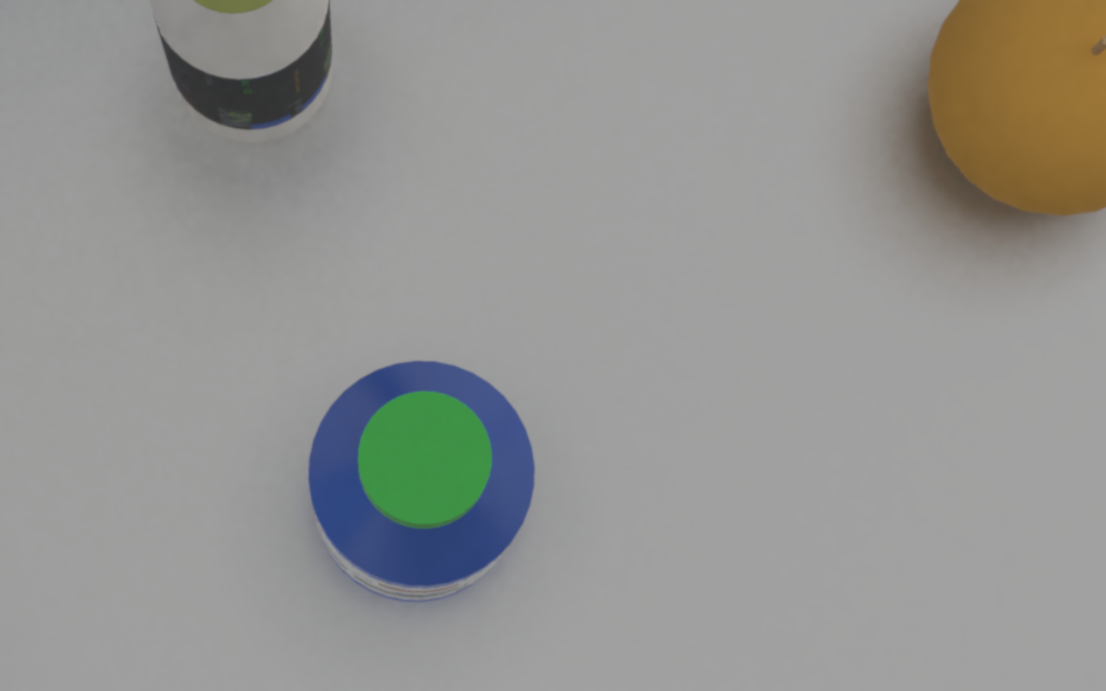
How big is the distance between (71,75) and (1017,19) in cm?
25.2

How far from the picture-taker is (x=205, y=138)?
2.265 ft

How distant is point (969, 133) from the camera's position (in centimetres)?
65.9

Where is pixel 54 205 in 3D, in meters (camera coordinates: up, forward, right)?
(0.038, 0.685, -0.134)

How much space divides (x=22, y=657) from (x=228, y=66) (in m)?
0.169

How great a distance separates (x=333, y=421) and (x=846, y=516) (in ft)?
0.523

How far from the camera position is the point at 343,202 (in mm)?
691

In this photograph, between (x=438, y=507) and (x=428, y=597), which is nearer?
(x=438, y=507)

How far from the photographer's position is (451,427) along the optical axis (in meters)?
0.574

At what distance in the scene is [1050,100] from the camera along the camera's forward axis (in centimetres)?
64.5

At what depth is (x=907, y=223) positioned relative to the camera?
701 mm

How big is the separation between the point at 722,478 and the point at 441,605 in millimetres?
83

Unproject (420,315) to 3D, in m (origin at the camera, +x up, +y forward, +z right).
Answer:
(0.008, 0.687, -0.036)

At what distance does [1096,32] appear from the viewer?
2.117 feet

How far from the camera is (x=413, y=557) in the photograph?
593 mm

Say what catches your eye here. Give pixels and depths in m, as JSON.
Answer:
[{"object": "bottle", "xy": [420, 479], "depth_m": 0.571}]

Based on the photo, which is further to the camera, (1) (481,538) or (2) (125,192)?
(2) (125,192)

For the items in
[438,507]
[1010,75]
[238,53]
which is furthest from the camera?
[1010,75]
